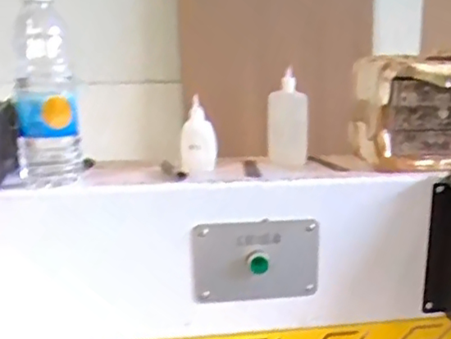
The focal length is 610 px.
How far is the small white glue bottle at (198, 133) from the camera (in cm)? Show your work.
Opposite edges: (197, 93), (197, 173)
True size ≈ 9.9 cm
Apparent size = 173 - 93 = 80 px
Depth = focal length · true size / apparent size = 610 · 9.9 / 80 = 75.5 cm
